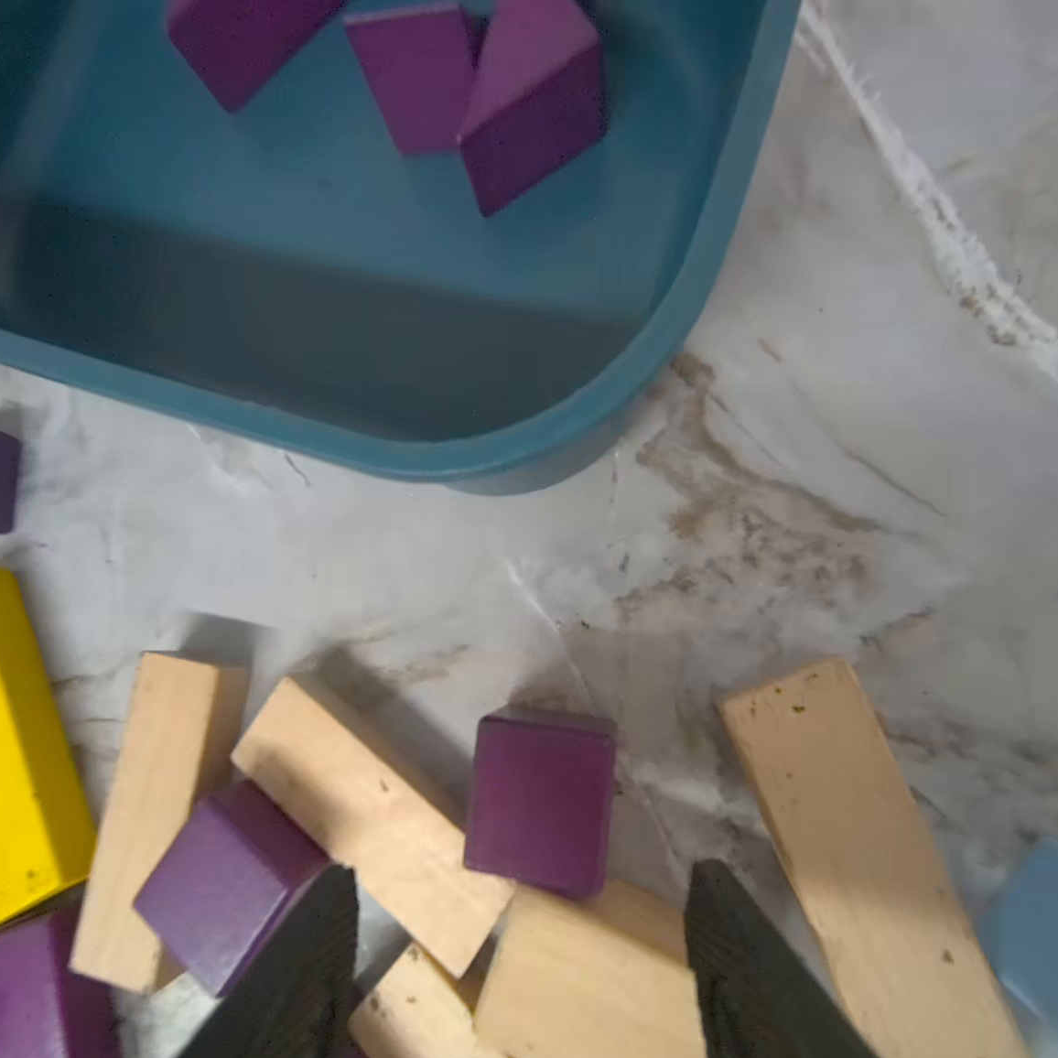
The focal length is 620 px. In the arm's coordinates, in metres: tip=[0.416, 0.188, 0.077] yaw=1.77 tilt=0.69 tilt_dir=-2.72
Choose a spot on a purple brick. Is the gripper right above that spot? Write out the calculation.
Purple brick: pixel (539, 803)
Spot straight below the gripper: (556, 842)
Offset right in the picture ≈ -0.004 m
Offset up in the picture ≈ 0.007 m
Picture right, in the arm's axes = (cos(yaw), sin(yaw)) = (cos(1.77), sin(1.77)) = (-0.198, 0.980)
Picture up, in the arm's axes = (-sin(yaw), cos(yaw)) = (-0.980, -0.198)
Move = offset right * picture right + offset up * picture up = -0.004 * (-0.198, 0.980) + 0.007 * (-0.980, -0.198) = (-0.006, -0.005) m
New position = tip + move = (0.416, 0.188) + (-0.006, -0.005) = (0.410, 0.183) m
Distance to move = sqrt((-0.006)^2 + (-0.005)^2) = 0.008 m
Lined up (within 0.02 m)? 0.008 < 0.02, so yes
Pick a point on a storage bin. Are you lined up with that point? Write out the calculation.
Storage bin: pixel (538, 330)
Spot straight below the gripper: (556, 842)
Offset right in the picture ≈ -0.008 m
Offset up in the picture ≈ 0.119 m
Picture right, in the arm's axes = (cos(yaw), sin(yaw)) = (cos(1.77), sin(1.77)) = (-0.198, 0.980)
Picture up, in the arm's axes = (-sin(yaw), cos(yaw)) = (-0.980, -0.198)
Move = offset right * picture right + offset up * picture up = -0.008 * (-0.198, 0.980) + 0.119 * (-0.980, -0.198) = (-0.115, -0.031) m
New position = tip + move = (0.416, 0.188) + (-0.115, -0.031) = (0.301, 0.157) m
Distance to move = sqrt((-0.115)^2 + (-0.031)^2) = 0.119 m
Lined up (within 0.02 m)? 0.119 >= 0.02, so no
